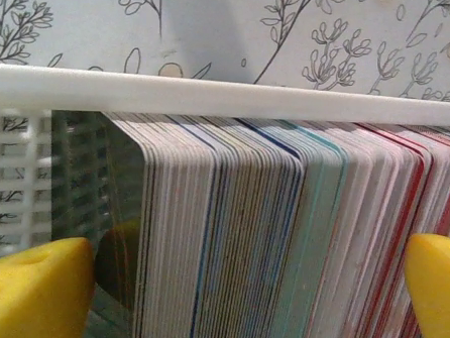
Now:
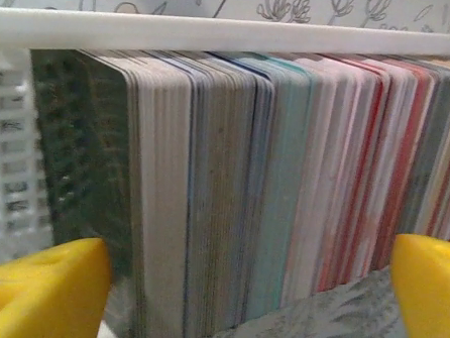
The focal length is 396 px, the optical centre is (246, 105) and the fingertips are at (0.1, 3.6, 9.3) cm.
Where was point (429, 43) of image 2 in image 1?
out of view
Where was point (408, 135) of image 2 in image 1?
[445, 218]
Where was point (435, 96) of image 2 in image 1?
out of view
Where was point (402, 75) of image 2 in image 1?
[444, 154]
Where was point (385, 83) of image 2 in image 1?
[426, 164]
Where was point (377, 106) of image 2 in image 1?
[415, 188]
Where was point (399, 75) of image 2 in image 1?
[440, 154]
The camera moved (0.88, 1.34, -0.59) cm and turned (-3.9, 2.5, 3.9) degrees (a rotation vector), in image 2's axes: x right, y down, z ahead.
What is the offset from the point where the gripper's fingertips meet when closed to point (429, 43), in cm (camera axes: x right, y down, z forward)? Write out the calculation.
In image 1: out of view, so can't triangulate
Depth ~ 14.9 cm
Right of the camera = (x - centre x) * depth / focal length = (429 - 246) * 14.9 / 396 = 6.9 cm
Down from the camera = (y - centre y) * depth / focal length = (43 - 105) * 14.9 / 396 = -2.3 cm
Offset = (right, down, depth) - fingertips = (6.9, -2.3, 14.9) - (0.1, 3.6, 9.3) = (6.8, -5.9, 5.6) cm
Between the fingers? no
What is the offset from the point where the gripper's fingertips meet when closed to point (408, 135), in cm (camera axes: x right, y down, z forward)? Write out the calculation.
In image 1: (445, 218)
Lens distortion: small
Corrected for the turn = (445, 218) rotated by (3.9, -2.5, -3.9) degrees = (427, 175)
Parallax in y = 175 - 135 = 40 px
Pixels from centre = 175 - 105 = 70 px
Depth = (focal length * move down - pixels from centre * move ahead) / parallax = (396 * 1.34 - 70 * (-0.59)) / 40 = (530.64 - (-41.3)) / 40 = 571.94 / 40 = 14.3 cm
Right of the camera = (x - centre x) * depth / focal length = (408 - 246) * 14.3 / 396 = 5.8 cm
Down from the camera = (y - centre y) * depth / focal length = (135 - 105) * 14.3 / 396 = 1.1 cm
Offset = (right, down, depth) - fingertips = (5.8, 1.1, 14.3) - (0.1, 3.6, 9.3) = (5.7, -2.5, 5.0) cm
Between the fingers? no
